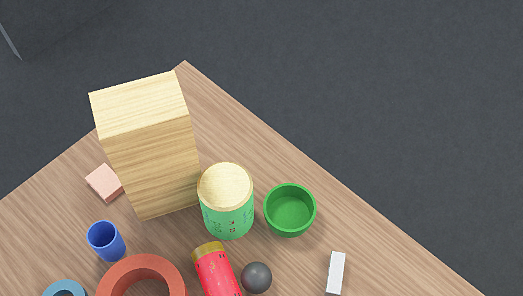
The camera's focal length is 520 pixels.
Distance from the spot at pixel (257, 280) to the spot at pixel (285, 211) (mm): 127
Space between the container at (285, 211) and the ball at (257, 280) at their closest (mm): 50
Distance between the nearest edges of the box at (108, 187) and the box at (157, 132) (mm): 6
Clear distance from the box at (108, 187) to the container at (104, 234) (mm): 54
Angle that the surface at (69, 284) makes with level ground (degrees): 0
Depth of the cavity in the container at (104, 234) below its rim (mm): 57
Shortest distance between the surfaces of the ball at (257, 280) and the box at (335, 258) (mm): 73
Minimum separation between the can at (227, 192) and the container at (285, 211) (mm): 13
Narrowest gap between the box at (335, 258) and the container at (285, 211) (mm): 45
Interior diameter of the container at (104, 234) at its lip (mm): 36
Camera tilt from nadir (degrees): 31
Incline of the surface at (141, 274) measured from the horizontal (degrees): 90
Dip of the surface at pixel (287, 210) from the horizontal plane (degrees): 0
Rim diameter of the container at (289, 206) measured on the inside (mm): 69
